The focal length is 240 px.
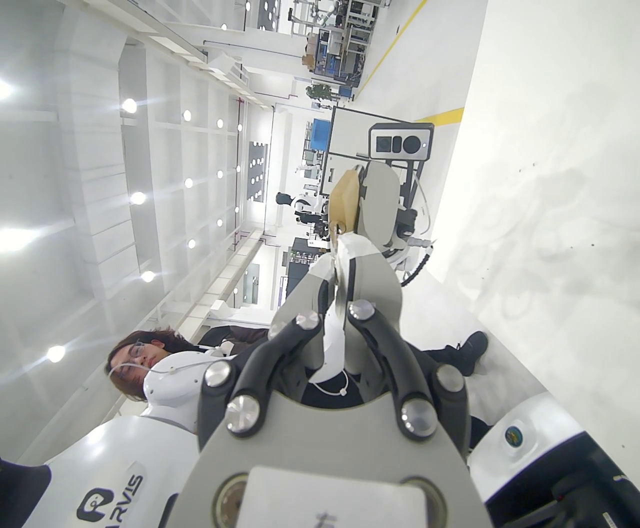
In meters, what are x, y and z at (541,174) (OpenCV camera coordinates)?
(0.291, -0.102, 0.307)

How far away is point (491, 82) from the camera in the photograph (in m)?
0.414

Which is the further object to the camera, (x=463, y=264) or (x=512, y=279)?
(x=463, y=264)

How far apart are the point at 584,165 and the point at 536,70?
0.582 feet

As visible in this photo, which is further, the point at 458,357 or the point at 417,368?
the point at 458,357

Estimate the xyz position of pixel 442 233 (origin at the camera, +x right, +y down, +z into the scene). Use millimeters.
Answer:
(262, -39, 523)

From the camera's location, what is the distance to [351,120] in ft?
6.203

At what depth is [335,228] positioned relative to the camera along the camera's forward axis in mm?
155

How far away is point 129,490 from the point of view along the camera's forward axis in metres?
0.216

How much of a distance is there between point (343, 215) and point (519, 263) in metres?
0.322

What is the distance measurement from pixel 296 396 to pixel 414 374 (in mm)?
41

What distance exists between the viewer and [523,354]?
303mm

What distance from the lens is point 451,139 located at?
1620 millimetres

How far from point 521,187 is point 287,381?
42.1 cm

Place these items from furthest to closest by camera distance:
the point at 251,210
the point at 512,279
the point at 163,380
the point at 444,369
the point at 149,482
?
the point at 251,210 → the point at 163,380 → the point at 512,279 → the point at 149,482 → the point at 444,369

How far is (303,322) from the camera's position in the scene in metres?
0.083

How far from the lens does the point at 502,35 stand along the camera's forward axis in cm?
38.8
